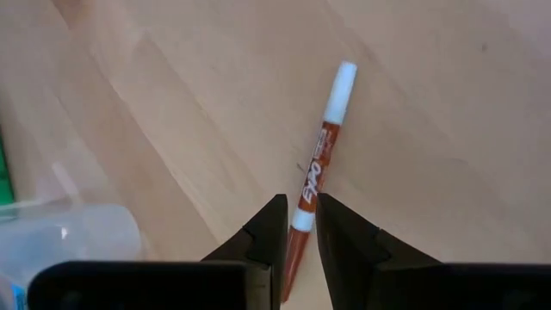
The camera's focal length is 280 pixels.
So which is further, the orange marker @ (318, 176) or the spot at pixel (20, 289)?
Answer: The spot at pixel (20, 289)
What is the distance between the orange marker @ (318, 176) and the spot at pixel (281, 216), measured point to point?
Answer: 6.2 cm
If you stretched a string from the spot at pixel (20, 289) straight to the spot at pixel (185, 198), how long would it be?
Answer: 17.0 cm
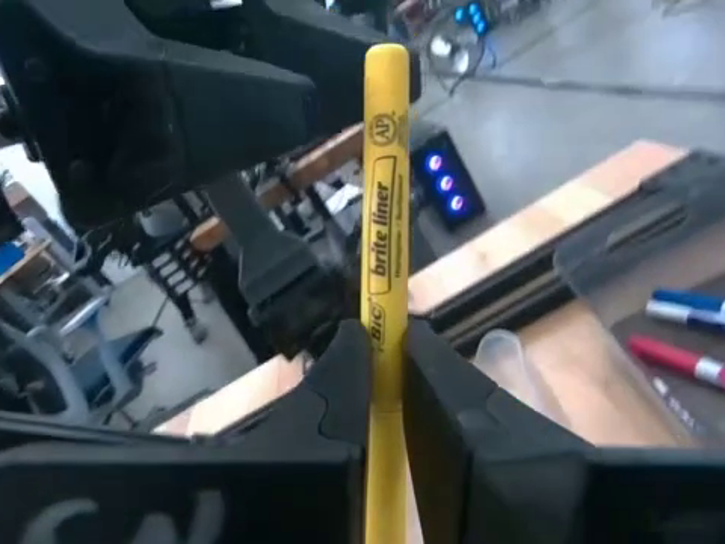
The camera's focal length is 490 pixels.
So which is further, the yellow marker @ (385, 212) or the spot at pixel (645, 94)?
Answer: The spot at pixel (645, 94)
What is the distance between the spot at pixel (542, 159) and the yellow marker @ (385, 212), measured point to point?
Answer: 288.8 cm
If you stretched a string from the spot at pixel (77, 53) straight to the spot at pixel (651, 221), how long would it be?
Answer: 39.0 cm
